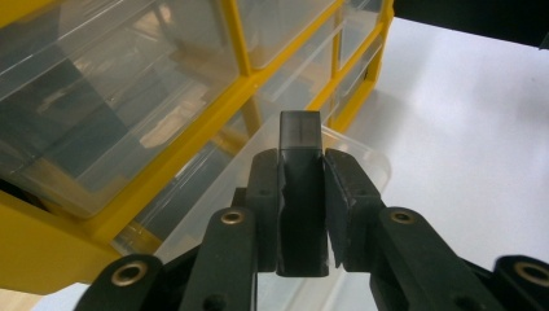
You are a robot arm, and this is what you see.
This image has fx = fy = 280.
1. The small dark block near (299, 195) is how far from the camera? A rough figure will do.
89 millimeters
2. what is distance of the point at (383, 130) to the camera
A rough figure will do.
403 millimeters
3. Which is closer to where the photo was taken from, the point at (364, 44) or the point at (386, 79)?
The point at (364, 44)
4. From the camera, how far is the point at (156, 293)? A rough figure will do.
56 millimeters
5. what depth is the point at (526, 105) at
A rough figure will do.
404 millimeters
6. Report the point-to-point distance between the point at (156, 293) and the small dark block near (299, 195). A rough figure will do.
48 millimeters
